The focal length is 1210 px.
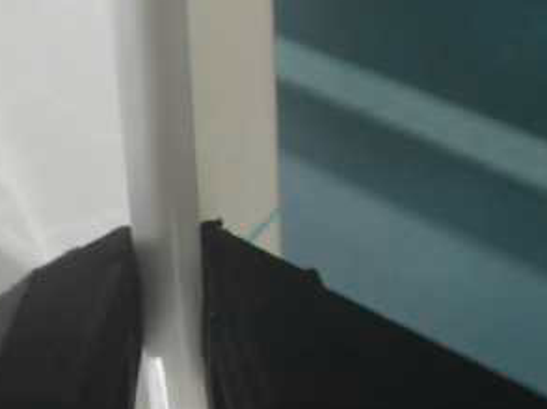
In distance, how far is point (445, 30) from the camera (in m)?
0.288

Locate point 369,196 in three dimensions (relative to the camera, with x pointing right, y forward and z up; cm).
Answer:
(2.5, 32.7, 0.2)

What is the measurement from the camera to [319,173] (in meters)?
0.339

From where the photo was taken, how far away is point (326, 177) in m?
0.337

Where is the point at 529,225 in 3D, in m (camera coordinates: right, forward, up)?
(0.059, 0.291, -0.005)

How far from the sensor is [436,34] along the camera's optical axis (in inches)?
11.42

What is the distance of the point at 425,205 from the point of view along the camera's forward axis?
1.026 ft

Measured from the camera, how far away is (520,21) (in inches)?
10.72

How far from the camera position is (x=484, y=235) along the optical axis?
0.302 metres

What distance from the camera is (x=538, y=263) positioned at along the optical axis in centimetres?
29.2

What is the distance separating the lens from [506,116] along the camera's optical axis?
0.284m

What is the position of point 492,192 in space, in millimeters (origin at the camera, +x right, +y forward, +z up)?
(52, 295, 3)
